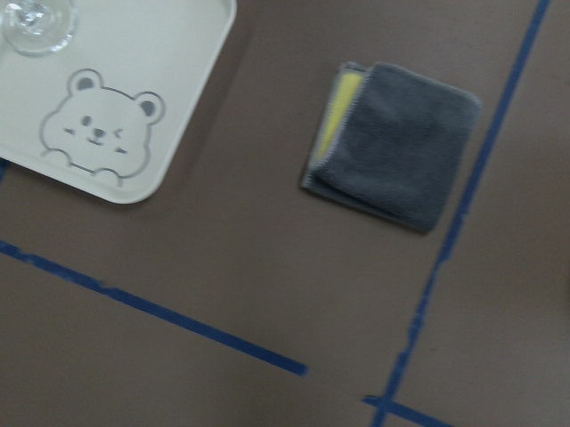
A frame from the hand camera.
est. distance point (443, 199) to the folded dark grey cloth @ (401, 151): 5.6 centimeters
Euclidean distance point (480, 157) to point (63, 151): 37.4 centimeters
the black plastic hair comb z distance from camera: Not in frame
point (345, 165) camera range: 35.0 centimeters
